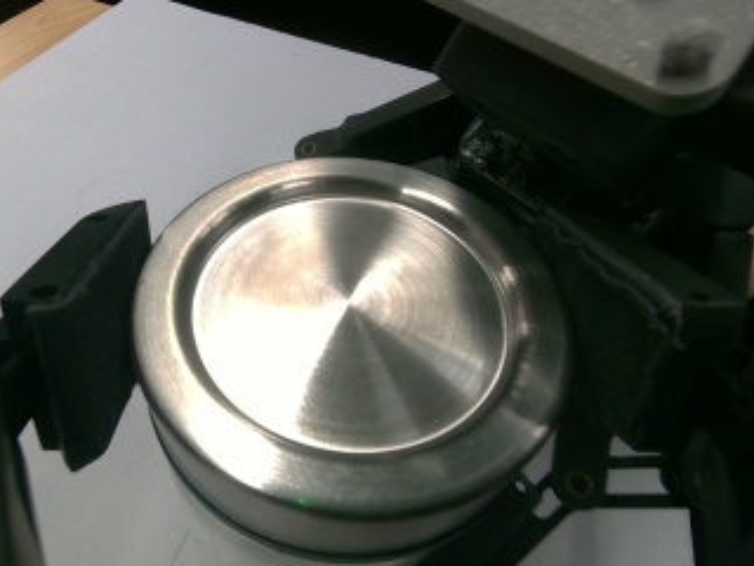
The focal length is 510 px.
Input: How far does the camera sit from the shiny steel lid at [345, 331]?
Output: 9 centimetres
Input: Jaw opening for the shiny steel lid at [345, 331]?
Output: 7 centimetres
